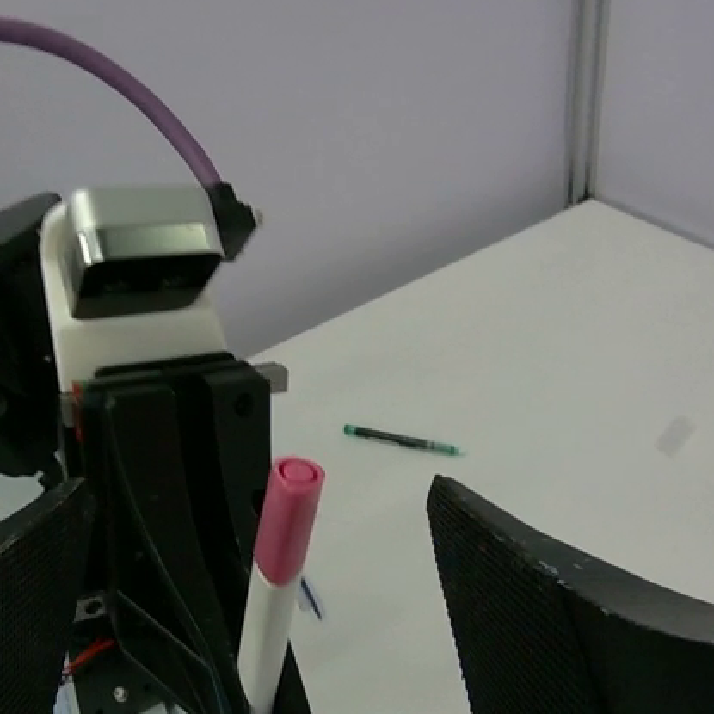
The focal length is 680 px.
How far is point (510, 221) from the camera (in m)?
0.933
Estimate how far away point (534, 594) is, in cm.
9.3
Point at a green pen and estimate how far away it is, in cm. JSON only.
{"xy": [355, 430], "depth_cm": 66.5}
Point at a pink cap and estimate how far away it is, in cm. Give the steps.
Position in the image: (296, 479)
Edge pixels: (262, 515), (312, 527)
Size in pixels = sqrt((312 - 262)^2 + (527 - 515)^2) = 51 px
Physical size: about 1.2 cm
Distance = focal length * physical size / size in pixels = 680 * 1.2 / 51 = 16.0 cm
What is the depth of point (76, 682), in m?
0.521
